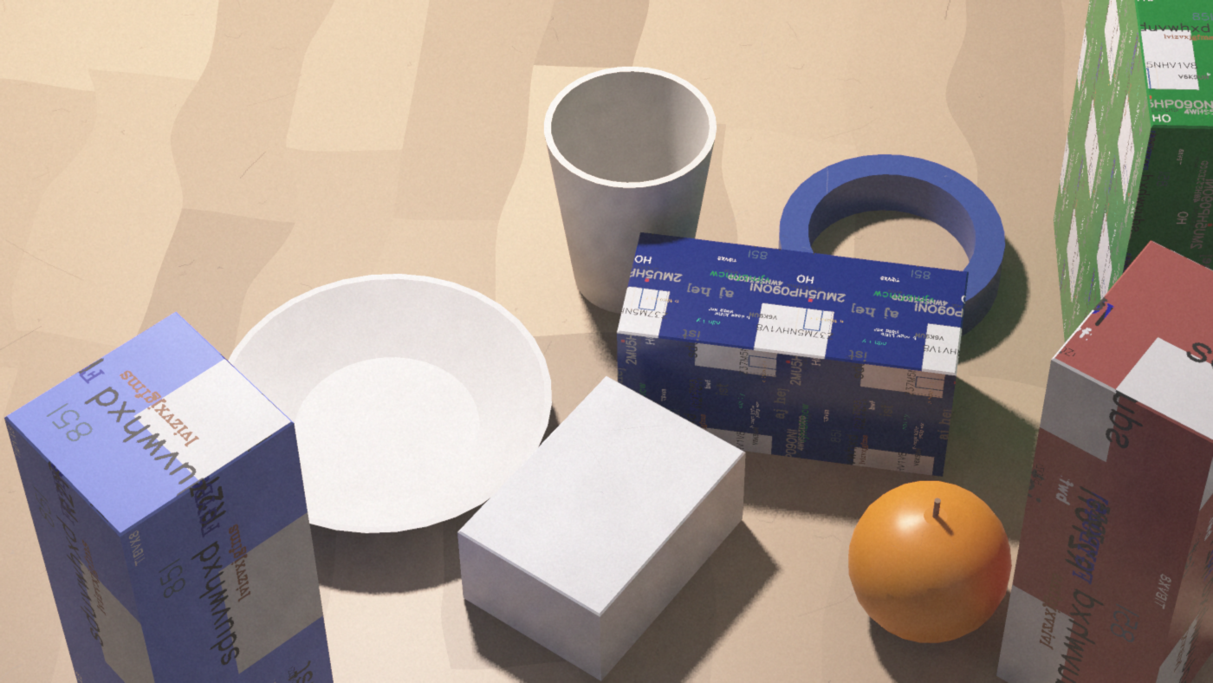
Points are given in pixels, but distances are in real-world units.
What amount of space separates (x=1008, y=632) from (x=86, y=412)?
379mm

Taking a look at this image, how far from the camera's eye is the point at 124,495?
91.4 centimetres

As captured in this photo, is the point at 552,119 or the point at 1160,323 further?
the point at 552,119

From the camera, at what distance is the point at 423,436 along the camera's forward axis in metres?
1.189

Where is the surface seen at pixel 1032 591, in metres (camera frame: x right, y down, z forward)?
(0.165, 0.097, 1.055)

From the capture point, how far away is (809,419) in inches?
45.74

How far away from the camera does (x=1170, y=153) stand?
1.012 m

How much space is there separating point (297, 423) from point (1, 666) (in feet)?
0.550

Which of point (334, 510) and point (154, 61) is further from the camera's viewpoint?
point (154, 61)

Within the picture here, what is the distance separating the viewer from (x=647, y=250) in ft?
3.844

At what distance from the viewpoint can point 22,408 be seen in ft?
3.082

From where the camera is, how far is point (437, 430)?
46.88 inches

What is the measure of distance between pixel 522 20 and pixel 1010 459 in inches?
14.08

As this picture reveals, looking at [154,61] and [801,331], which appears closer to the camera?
[801,331]

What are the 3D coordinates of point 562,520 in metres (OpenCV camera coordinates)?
(-0.018, 0.072, 1.104)

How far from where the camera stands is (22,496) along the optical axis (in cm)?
117.4

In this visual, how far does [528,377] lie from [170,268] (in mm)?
189
